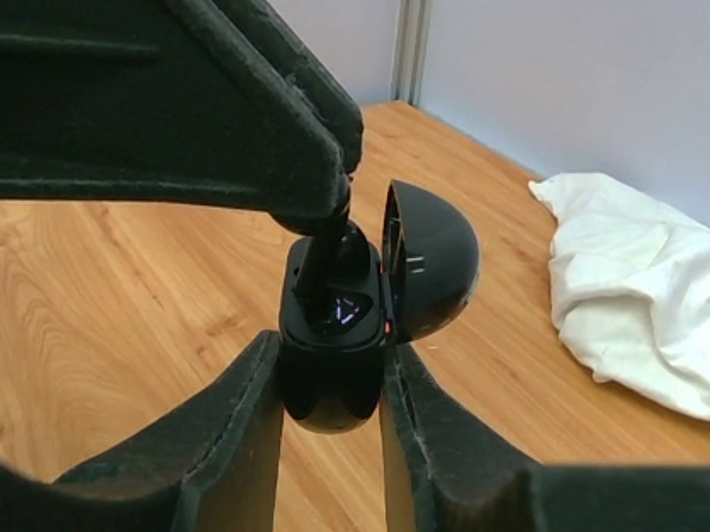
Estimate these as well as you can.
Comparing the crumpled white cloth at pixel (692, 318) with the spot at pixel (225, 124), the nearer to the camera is the spot at pixel (225, 124).
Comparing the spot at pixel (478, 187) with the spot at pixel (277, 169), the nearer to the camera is the spot at pixel (277, 169).
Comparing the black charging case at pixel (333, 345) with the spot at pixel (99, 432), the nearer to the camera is the black charging case at pixel (333, 345).
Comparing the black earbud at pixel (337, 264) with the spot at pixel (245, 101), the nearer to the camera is the spot at pixel (245, 101).
